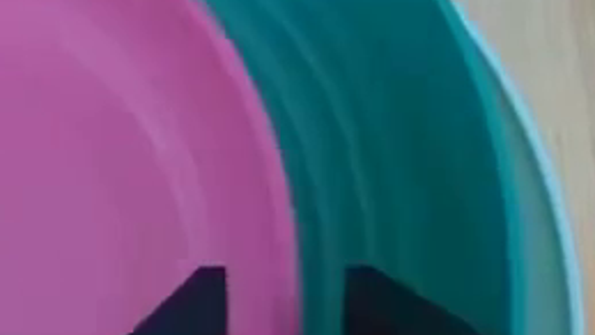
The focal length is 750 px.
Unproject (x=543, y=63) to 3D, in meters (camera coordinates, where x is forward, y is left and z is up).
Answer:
(0.205, -0.064, 0.028)

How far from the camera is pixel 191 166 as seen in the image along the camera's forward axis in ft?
0.496

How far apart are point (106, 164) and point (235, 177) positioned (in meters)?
0.030

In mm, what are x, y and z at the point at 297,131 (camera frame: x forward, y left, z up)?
(155, 0, 7)

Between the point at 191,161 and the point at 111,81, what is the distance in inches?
1.08

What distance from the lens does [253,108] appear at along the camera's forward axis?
147 millimetres

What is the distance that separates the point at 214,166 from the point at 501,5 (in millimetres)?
106

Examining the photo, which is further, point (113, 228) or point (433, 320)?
point (113, 228)

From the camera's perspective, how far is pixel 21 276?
152 millimetres

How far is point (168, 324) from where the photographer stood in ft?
0.269

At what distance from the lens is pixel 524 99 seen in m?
0.201

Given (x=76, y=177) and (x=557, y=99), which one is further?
(x=557, y=99)

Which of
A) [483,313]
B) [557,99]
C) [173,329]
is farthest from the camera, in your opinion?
[557,99]

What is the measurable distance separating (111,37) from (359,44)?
5.4 cm

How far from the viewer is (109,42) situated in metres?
0.161

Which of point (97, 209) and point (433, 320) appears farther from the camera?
point (97, 209)

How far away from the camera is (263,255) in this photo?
139 mm

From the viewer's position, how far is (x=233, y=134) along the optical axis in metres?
0.148

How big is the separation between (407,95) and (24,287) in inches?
3.46

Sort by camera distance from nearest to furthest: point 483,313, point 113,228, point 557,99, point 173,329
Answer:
point 173,329
point 483,313
point 113,228
point 557,99

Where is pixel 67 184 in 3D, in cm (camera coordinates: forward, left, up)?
(15.7, 5.0, -0.4)

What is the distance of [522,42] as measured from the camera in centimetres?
20.8
